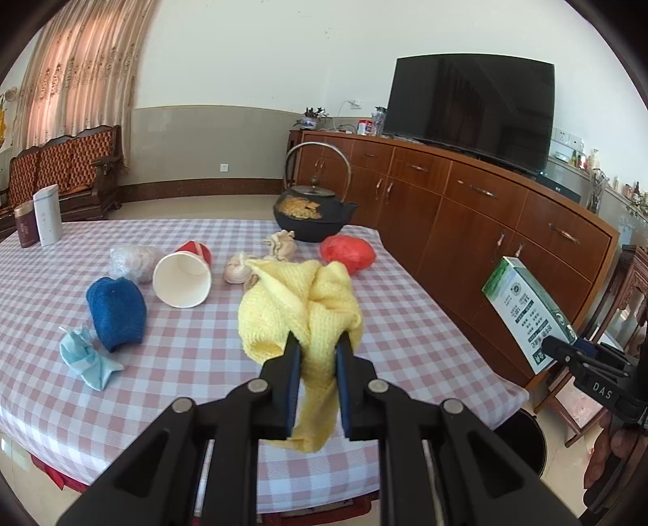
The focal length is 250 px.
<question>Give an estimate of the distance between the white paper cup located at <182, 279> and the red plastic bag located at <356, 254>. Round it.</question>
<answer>0.23m</answer>
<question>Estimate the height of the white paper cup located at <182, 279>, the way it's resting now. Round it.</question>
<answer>0.06m</answer>
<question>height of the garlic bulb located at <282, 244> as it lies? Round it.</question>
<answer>0.05m</answer>
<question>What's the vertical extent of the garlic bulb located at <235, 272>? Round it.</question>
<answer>0.04m</answer>
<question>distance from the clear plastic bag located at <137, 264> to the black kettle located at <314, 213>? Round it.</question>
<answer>0.30m</answer>
